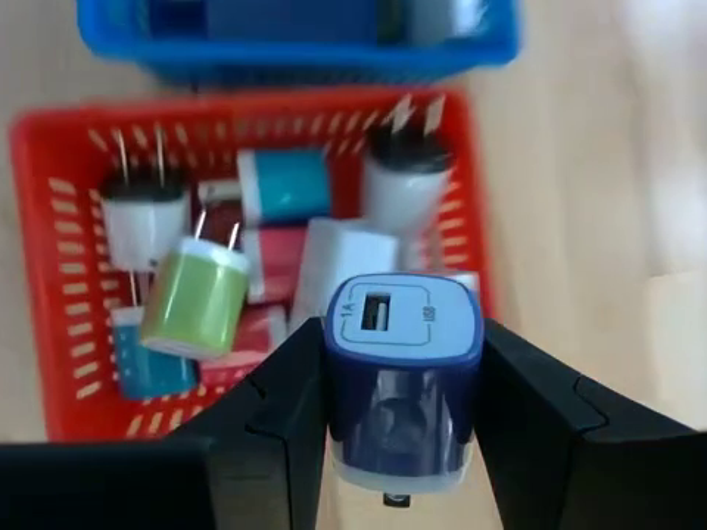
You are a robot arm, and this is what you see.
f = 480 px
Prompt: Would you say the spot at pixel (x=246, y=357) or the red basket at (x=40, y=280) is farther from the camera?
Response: Of the spot at pixel (x=246, y=357) and the red basket at (x=40, y=280), the more remote from the camera is the spot at pixel (x=246, y=357).

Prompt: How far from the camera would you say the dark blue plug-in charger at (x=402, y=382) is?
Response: Along the camera's viewing axis, the dark blue plug-in charger at (x=402, y=382) is 0.085 metres out.

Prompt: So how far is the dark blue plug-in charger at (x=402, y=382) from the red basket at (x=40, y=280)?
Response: The vector from the dark blue plug-in charger at (x=402, y=382) to the red basket at (x=40, y=280) has a length of 0.135 metres.

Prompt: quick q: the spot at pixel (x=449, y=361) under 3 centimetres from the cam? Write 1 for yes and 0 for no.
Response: 0

